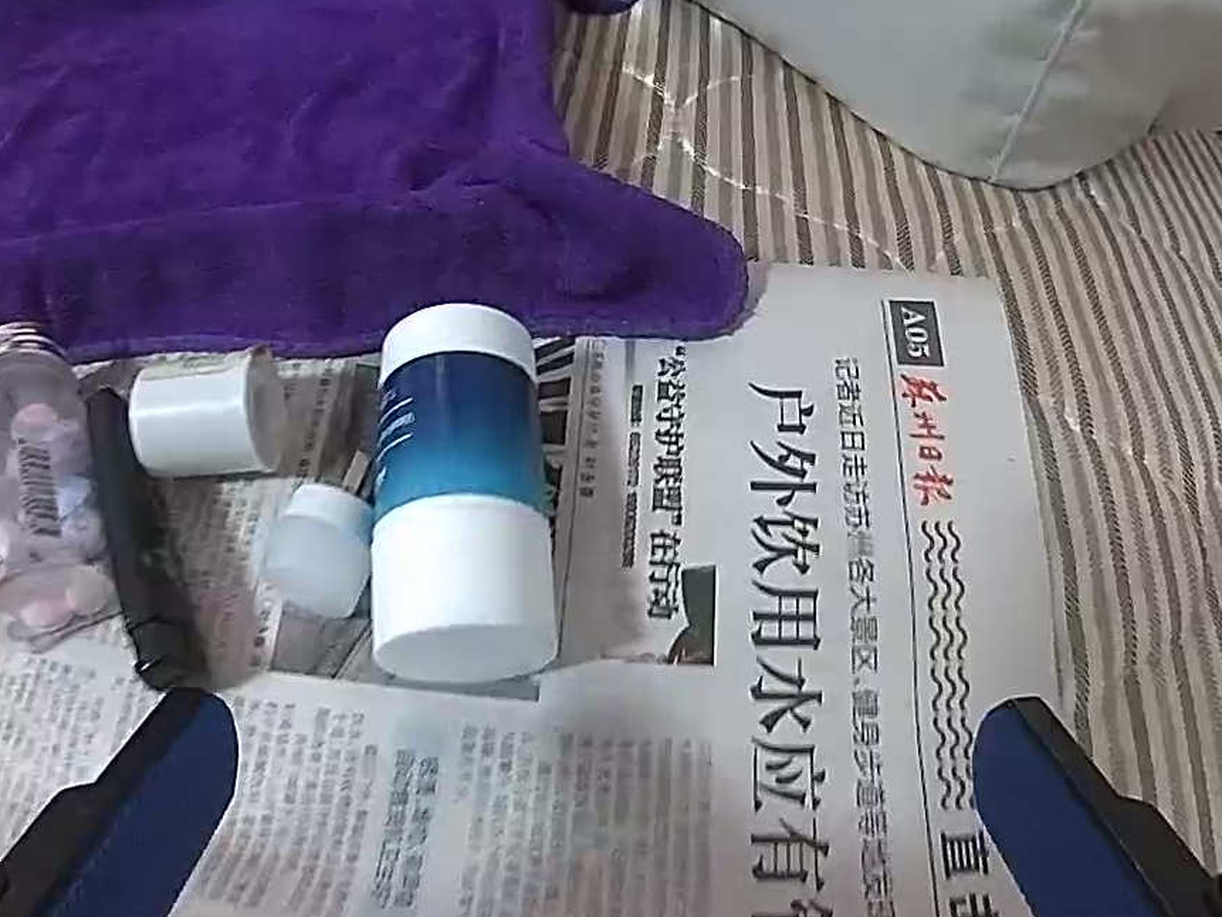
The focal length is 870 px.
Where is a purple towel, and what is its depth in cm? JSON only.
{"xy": [219, 138], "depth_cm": 26.9}
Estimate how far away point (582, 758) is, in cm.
16.8
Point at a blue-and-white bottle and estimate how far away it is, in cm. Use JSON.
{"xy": [463, 479], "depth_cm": 16.6}
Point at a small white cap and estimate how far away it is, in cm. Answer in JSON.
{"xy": [321, 550], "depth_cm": 17.4}
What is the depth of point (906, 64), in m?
0.25
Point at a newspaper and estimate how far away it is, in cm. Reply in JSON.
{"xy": [730, 904], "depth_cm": 14.7}
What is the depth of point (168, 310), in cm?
21.4
